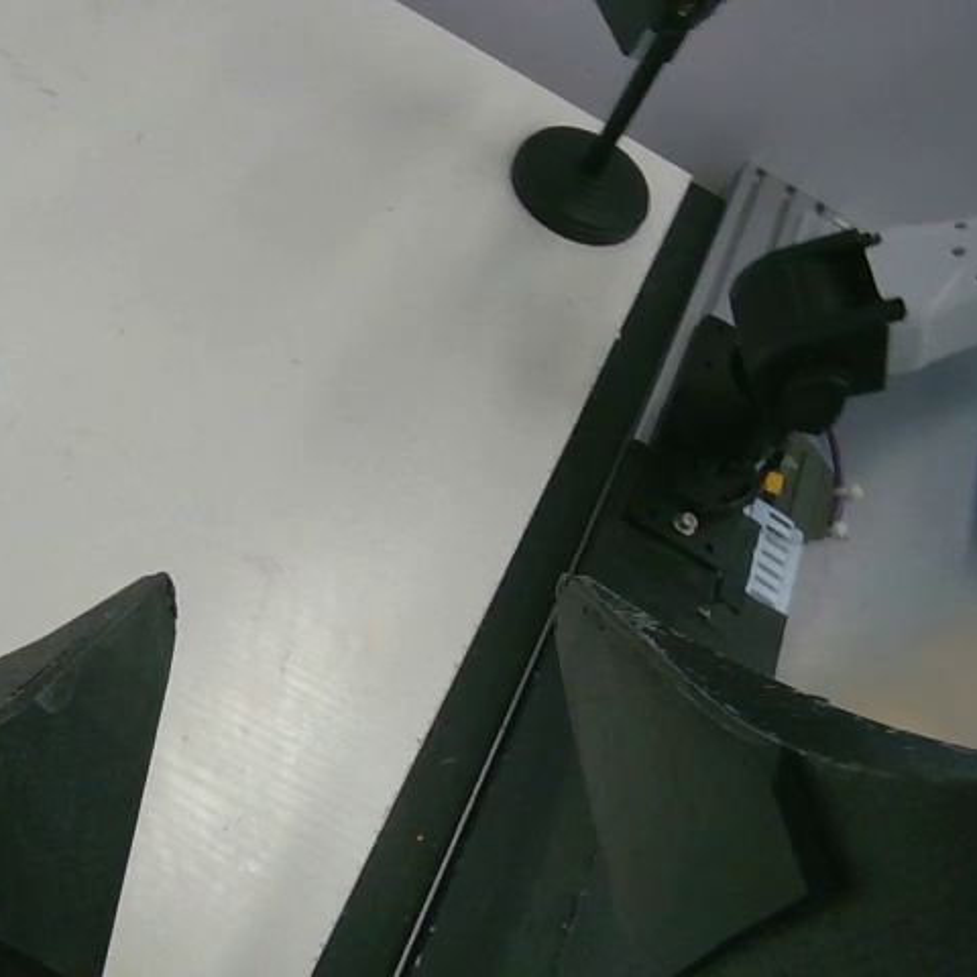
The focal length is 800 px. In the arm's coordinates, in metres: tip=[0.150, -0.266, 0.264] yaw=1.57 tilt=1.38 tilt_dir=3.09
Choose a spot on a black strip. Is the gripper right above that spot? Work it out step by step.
Black strip: pixel (389, 896)
Where the gripper would land: (230, 791)
Offset right in the picture ≈ 0.076 m
Offset up in the picture ≈ -0.043 m
Picture right, in the arm's axes = (cos(yaw), sin(yaw)) = (cos(1.57), sin(1.57)) = (0.001, 1.000)
Picture up, in the arm's axes = (-sin(yaw), cos(yaw)) = (-1.000, 0.001)
Move = offset right × picture right + offset up × picture up = 0.076 × (0.001, 1.000) + (-0.043) × (-1.000, 0.001) = (0.043, 0.076) m
Target = tip + move = (0.150, -0.266) + (0.043, 0.076) = (0.193, -0.190) m
Distance to move = √(0.043² + 0.076²) = 0.087 m
Lined up (within 0.02 m)? 0.087 ≥ 0.02, so no
